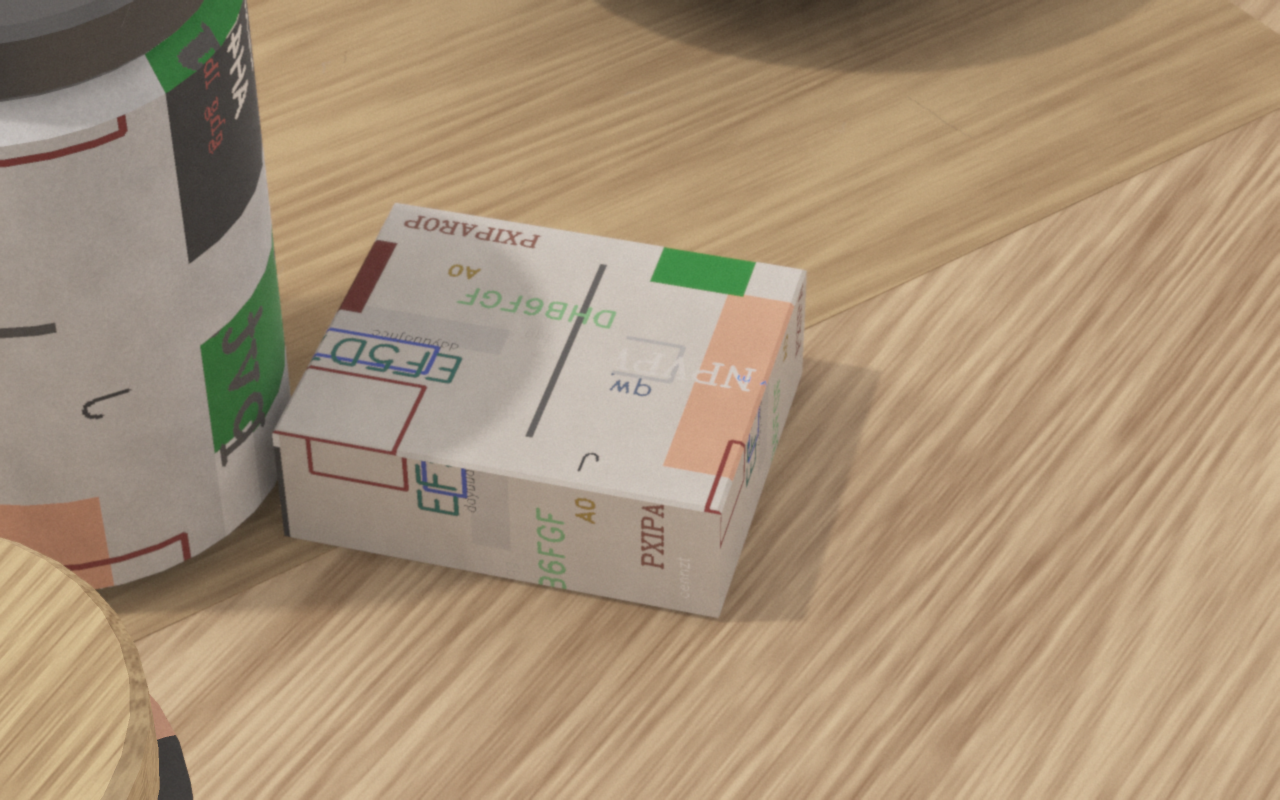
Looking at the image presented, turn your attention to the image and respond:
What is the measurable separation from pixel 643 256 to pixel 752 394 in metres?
0.048

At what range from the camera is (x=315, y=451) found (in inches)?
22.11

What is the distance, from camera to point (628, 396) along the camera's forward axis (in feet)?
1.863

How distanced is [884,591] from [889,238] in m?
0.110

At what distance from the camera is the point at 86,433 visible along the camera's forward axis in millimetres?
536

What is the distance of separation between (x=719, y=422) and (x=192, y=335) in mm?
102

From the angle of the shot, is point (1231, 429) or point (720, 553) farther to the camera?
point (1231, 429)

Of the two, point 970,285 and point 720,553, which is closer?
point 720,553

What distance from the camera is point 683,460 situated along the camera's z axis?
554 mm

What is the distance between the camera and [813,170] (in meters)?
0.669

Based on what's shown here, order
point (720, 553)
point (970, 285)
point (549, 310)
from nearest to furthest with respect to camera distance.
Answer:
point (720, 553) < point (549, 310) < point (970, 285)

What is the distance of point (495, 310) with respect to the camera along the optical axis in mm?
587

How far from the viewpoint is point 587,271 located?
59.6 centimetres

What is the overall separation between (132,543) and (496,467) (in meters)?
0.071

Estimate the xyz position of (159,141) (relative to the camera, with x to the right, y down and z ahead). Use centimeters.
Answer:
(-8.3, -4.5, 50.6)

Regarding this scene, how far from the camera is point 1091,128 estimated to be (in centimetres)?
68.1

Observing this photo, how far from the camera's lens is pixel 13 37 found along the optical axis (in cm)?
48.2

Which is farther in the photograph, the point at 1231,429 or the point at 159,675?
the point at 1231,429

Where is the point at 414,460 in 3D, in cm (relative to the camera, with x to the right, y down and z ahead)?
(-4.3, 1.2, 55.6)

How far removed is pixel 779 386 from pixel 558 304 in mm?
47

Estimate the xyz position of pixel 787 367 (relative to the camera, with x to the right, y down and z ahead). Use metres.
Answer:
(0.030, -0.007, 0.594)

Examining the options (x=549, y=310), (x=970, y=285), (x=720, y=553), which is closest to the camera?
(x=720, y=553)
